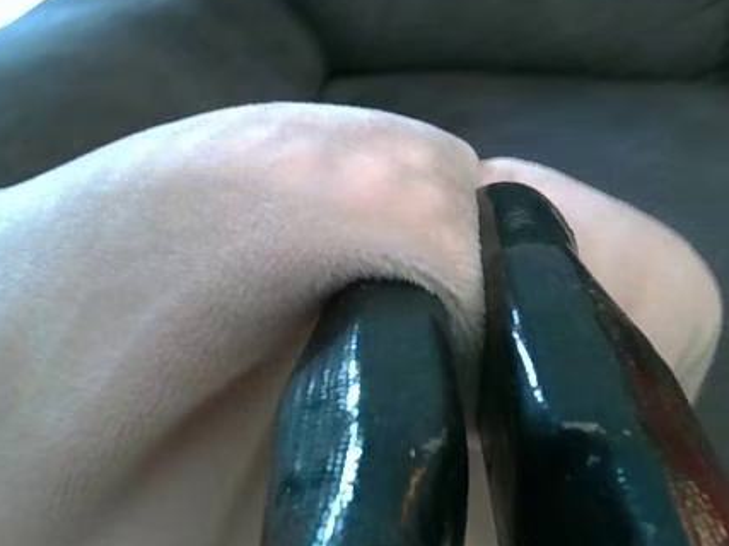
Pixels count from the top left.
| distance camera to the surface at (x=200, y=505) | 0.082 metres. |
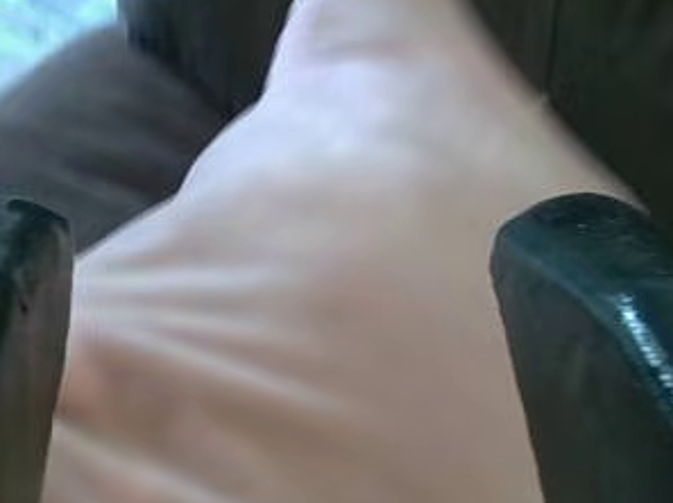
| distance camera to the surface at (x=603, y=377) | 0.077 metres. |
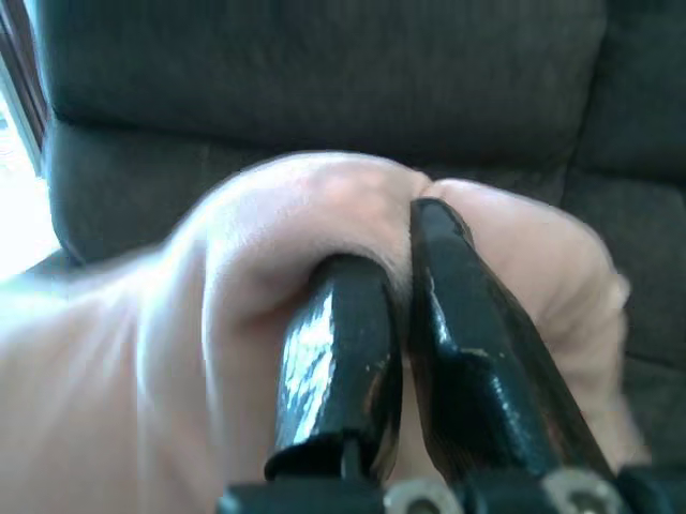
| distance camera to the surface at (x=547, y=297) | 0.090 metres. |
